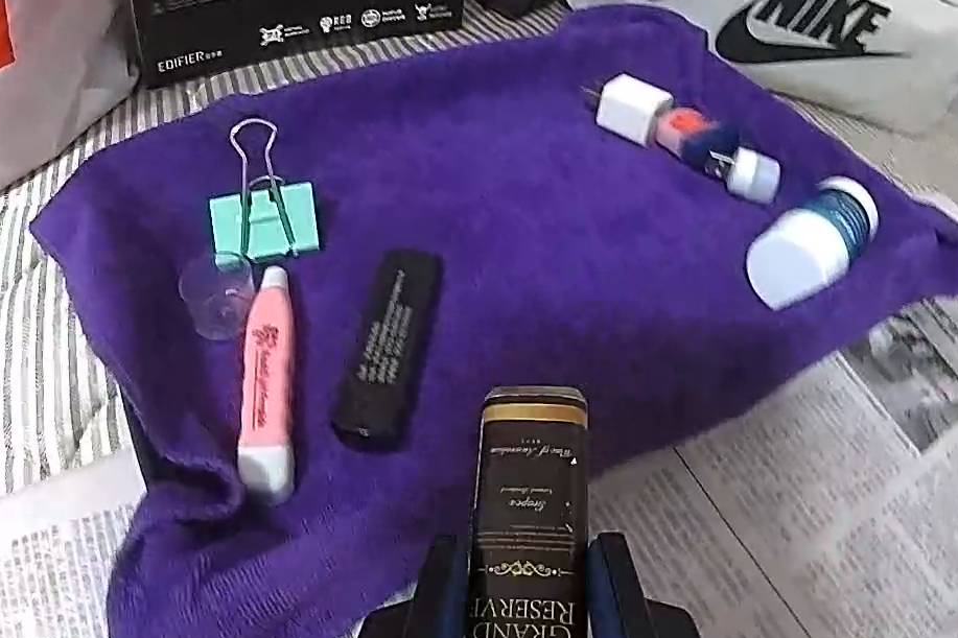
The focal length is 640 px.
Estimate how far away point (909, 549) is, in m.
0.196
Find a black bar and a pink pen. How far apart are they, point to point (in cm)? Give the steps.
Black bar: pixel (390, 361), depth ≈ 19.7 cm
Pink pen: pixel (270, 387), depth ≈ 18.5 cm
Offset across the image ≈ 3.7 cm
Depth offset = 19.7 - 18.5 = 1.2 cm
Distance = √(offset across the image² + depth offset²) = √(3.7² + 1.2²) = 3.9 cm
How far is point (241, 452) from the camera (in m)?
0.172
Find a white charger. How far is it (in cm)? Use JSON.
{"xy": [627, 105], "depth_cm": 29.3}
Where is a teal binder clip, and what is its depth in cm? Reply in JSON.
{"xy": [270, 220], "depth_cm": 22.6}
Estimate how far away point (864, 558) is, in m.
0.193
